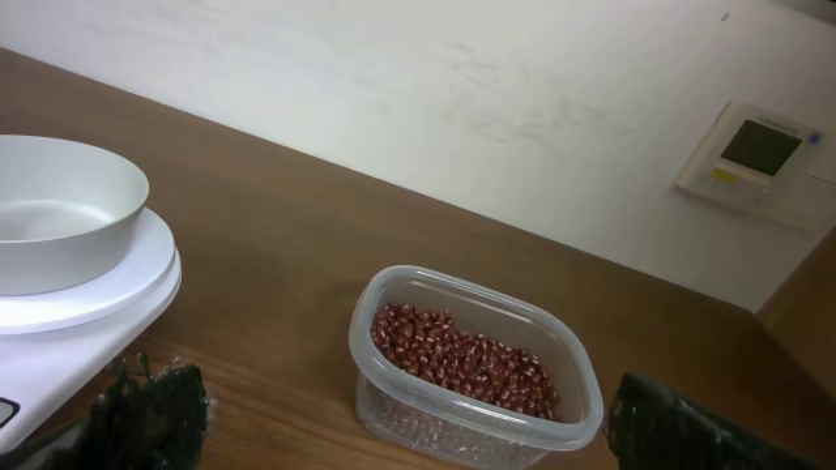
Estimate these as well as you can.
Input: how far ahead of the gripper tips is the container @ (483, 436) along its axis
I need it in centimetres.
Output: Still 10.3 cm.
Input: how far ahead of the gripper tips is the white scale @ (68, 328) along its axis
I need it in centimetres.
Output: Still 12.3 cm.
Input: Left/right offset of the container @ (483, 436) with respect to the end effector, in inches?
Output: Just about 1.6 in right.
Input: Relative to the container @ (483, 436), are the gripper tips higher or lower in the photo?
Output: The gripper tips are higher in the photo.
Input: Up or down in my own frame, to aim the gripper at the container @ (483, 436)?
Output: In the gripper's frame, the vertical direction toward the container @ (483, 436) is down.
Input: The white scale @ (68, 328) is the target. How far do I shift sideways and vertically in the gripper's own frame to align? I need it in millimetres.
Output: Move the gripper 198 mm left and 77 mm down.
